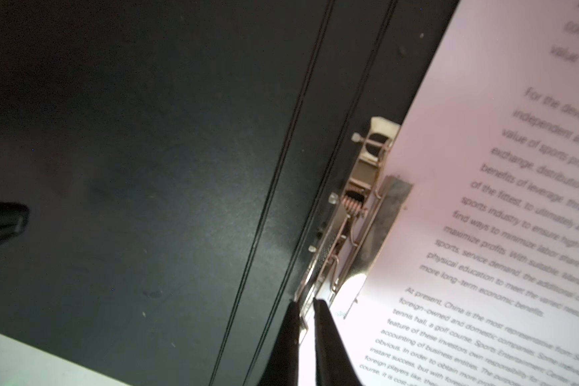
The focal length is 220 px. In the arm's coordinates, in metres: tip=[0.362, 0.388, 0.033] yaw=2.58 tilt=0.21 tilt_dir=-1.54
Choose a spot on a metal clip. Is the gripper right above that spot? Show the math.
Metal clip: at (361, 200)
Going straight down, the gripper lands at: (307, 283)
Error right in the picture ≈ 0.023 m
Error up in the picture ≈ 0.042 m
Picture right, in the arm's axes = (cos(yaw), sin(yaw)) = (cos(2.58), sin(2.58)) = (-0.846, 0.533)
Picture up, in the arm's axes = (-sin(yaw), cos(yaw)) = (-0.533, -0.846)
Move = error right × picture right + error up × picture up = 0.023 × (-0.846, 0.533) + 0.042 × (-0.533, -0.846) = (-0.042, -0.023) m
New position = tip + move = (0.362, 0.388) + (-0.042, -0.023) = (0.320, 0.365) m
Distance to move = √((-0.042)² + (-0.023)²) = 0.048 m
Lined up (within 0.02 m)? 0.048 ≥ 0.02, so no
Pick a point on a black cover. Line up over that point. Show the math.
Black cover: at (136, 160)
Going straight down, the gripper lands at: (307, 283)
Error right in the picture ≈ -0.078 m
Error up in the picture ≈ 0.056 m
Picture right, in the arm's axes = (cos(yaw), sin(yaw)) = (cos(2.58), sin(2.58)) = (-0.846, 0.533)
Picture up, in the arm's axes = (-sin(yaw), cos(yaw)) = (-0.533, -0.846)
Move = error right × picture right + error up × picture up = -0.078 × (-0.846, 0.533) + 0.056 × (-0.533, -0.846) = (0.036, -0.089) m
New position = tip + move = (0.362, 0.388) + (0.036, -0.089) = (0.398, 0.299) m
Distance to move = √(0.036² + (-0.089)²) = 0.096 m
Lined up already (within 0.02 m)? 0.096 ≥ 0.02, so no
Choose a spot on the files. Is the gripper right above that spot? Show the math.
Files: at (516, 193)
Going straight down, the gripper lands at: (307, 283)
Error right in the picture ≈ 0.083 m
Error up in the picture ≈ 0.046 m
Picture right, in the arm's axes = (cos(yaw), sin(yaw)) = (cos(2.58), sin(2.58)) = (-0.846, 0.533)
Picture up, in the arm's axes = (-sin(yaw), cos(yaw)) = (-0.533, -0.846)
Move = error right × picture right + error up × picture up = 0.083 × (-0.846, 0.533) + 0.046 × (-0.533, -0.846) = (-0.095, 0.005) m
New position = tip + move = (0.362, 0.388) + (-0.095, 0.005) = (0.267, 0.393) m
Distance to move = √((-0.095)² + 0.005²) = 0.095 m
Lined up (within 0.02 m)? 0.095 ≥ 0.02, so no
